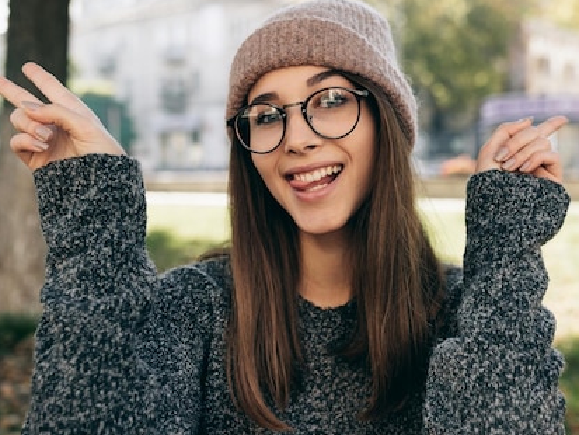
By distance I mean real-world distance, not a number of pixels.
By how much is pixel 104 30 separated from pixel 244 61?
158 ft

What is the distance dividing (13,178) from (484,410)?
513cm

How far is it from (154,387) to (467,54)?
28740 mm

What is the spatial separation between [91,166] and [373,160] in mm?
725

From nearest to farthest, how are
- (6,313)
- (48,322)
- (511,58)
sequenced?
1. (48,322)
2. (6,313)
3. (511,58)

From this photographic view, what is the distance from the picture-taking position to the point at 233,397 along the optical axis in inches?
67.5

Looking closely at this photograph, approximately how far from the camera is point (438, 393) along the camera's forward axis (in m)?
1.44

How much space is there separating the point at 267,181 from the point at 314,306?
356 mm

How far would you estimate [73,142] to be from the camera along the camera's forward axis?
4.75 ft

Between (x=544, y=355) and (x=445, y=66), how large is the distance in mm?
28240

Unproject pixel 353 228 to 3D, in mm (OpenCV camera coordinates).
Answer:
(174, 29, 1922)

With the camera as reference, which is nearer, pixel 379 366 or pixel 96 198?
pixel 96 198

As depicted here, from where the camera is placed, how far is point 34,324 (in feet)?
19.2

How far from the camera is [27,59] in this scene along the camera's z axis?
5.45 m

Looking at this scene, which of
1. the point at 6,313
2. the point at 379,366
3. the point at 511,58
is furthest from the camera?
the point at 511,58

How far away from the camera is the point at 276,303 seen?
1792mm

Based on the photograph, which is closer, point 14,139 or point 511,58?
point 14,139

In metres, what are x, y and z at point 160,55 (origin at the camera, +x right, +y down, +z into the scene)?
(-7.88, -9.89, 43.78)

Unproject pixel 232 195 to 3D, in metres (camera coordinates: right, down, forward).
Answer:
(-0.15, -0.06, 1.93)

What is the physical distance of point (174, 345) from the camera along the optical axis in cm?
162

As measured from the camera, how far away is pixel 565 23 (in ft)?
107

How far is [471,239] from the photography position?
1.56 m

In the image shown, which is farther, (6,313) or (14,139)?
(6,313)
